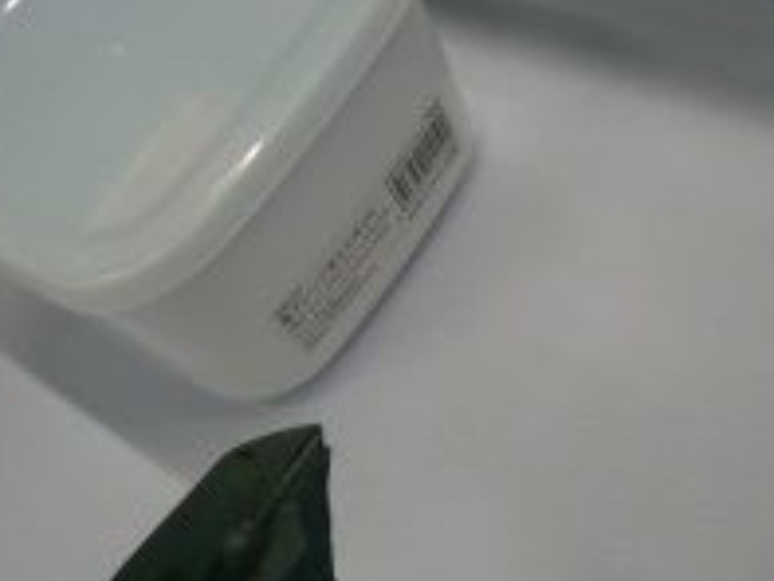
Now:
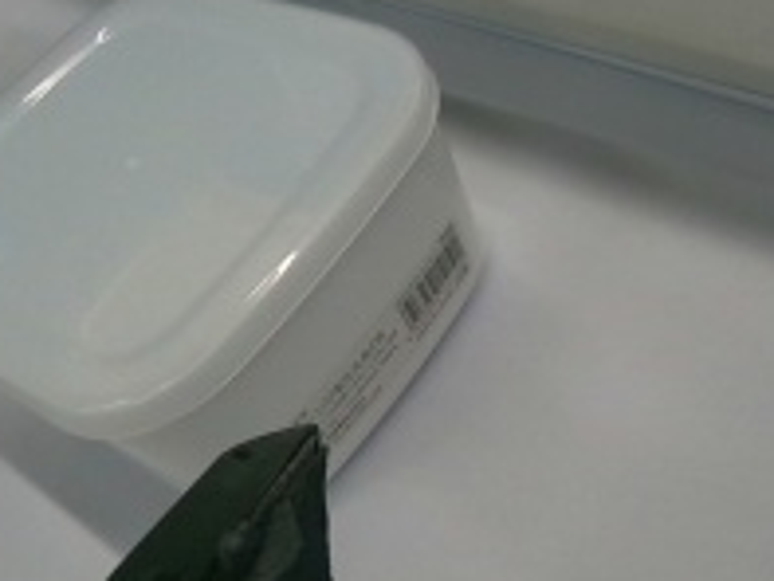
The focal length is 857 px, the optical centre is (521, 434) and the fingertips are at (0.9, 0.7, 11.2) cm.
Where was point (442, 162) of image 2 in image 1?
[424, 43]
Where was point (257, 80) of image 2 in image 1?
out of view
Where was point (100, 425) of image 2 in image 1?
[90, 300]
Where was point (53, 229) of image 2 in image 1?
[40, 123]
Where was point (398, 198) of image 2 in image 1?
[376, 73]
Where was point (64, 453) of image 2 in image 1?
[67, 352]
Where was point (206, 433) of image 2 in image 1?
[197, 306]
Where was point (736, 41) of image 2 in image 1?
out of view
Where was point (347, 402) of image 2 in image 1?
[341, 281]
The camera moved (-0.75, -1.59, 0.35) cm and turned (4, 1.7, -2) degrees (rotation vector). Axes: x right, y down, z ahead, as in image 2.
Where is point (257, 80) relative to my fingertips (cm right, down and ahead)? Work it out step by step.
Match in image 1: out of view, so can't triangulate
Estimated depth ≈ 19.8 cm
Right of the camera = (x - centre x) * depth / focal length = (257 - 521) * 19.8 / 857 = -6.1 cm
Down from the camera = (y - centre y) * depth / focal length = (80 - 434) * 19.8 / 857 = -8.2 cm
From the fingertips = (right, down, depth) - fingertips = (-6.1, -8.2, 19.8) - (0.9, 0.7, 11.2) = (-7.0, -8.9, 8.6) cm
Is that point where the fingertips would close? no
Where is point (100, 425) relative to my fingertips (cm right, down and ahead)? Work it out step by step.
Match in image 1: (90, 300)
Lens distortion: small
With the camera's turn undone = (90, 300) rotated by (-4, -1.7, 2) degrees = (66, 344)
Shift in y = 344 - 425 = -81 px
Pixels from centre = 344 - 434 = -90 px
Depth = (focal length * move down - pixels from centre * move ahead) / shift = (857 * (-1.59) - (-90) * 0.35) / (-81) = (-1362.63 - (-31.5)) / (-81) = -1331.13 / (-81) = 16.4 cm
Right of the camera = (x - centre x) * depth / focal length = (100 - 521) * 16.4 / 857 = -8.1 cm
Down from the camera = (y - centre y) * depth / focal length = (425 - 434) * 16.4 / 857 = -0.2 cm
From the fingertips = (right, down, depth) - fingertips = (-8.1, -0.2, 16.4) - (0.9, 0.7, 11.2) = (-9.0, -0.9, 5.2) cm
Is that point where the fingertips would close? no
